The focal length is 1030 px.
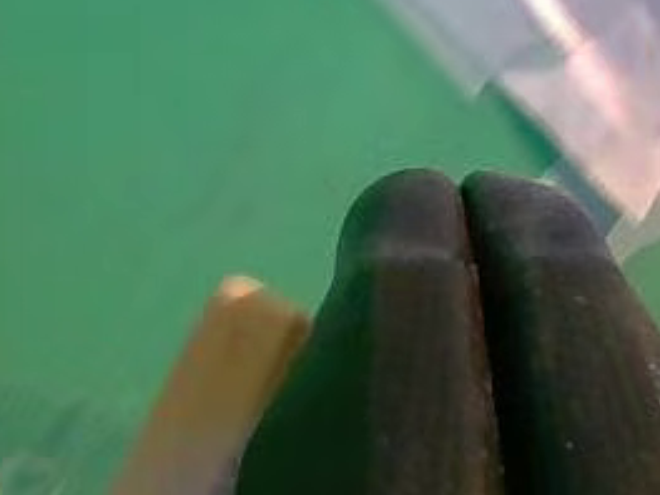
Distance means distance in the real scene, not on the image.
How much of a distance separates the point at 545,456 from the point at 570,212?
2.9 cm

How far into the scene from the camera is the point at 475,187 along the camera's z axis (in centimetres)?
9.3

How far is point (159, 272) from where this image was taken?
20.9 cm

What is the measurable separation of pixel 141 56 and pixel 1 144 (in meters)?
0.028

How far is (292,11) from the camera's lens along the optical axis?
194mm

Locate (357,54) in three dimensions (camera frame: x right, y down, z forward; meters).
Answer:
(0.006, -0.041, 0.212)

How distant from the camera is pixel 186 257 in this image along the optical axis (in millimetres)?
213

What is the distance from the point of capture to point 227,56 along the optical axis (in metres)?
0.190

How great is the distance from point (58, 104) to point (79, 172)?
0.015 metres

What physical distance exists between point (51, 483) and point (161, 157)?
0.253 feet

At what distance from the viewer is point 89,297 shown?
0.659ft

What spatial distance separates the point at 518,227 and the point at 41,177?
116 mm

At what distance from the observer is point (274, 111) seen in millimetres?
206

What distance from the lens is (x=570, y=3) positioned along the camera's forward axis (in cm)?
25.6

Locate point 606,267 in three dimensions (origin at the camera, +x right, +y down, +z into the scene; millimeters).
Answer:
(21, 1, 77)

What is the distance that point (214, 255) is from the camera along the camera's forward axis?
0.217 metres

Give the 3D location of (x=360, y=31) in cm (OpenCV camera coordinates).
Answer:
(0.6, -4.5, 20.9)
